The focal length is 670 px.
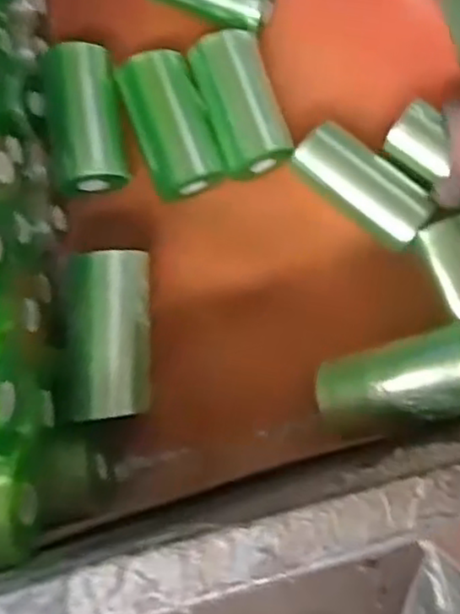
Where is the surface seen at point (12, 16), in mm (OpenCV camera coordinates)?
(-198, -263, 607)

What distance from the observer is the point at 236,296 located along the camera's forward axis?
588mm

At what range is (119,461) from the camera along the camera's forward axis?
0.599 m

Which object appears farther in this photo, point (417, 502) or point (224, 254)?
point (224, 254)

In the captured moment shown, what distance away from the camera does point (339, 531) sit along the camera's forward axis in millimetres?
386

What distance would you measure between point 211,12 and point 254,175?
16.2 cm

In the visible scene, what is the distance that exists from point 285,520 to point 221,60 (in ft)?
1.216

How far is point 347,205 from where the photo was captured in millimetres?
563

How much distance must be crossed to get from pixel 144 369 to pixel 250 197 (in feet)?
0.538

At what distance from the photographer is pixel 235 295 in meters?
0.588

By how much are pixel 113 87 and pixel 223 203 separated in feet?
0.460

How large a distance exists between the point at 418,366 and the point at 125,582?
0.226m

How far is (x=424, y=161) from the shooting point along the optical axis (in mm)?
548

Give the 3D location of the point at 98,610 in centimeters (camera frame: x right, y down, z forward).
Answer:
(-6.1, 14.4, 40.1)

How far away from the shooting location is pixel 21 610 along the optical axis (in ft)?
1.337

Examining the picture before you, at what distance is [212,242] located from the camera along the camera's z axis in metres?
0.596

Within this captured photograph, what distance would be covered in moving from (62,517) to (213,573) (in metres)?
0.182

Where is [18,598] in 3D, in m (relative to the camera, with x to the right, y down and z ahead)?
(-0.101, 0.138, 0.409)

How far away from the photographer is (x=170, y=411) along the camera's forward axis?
0.598 metres
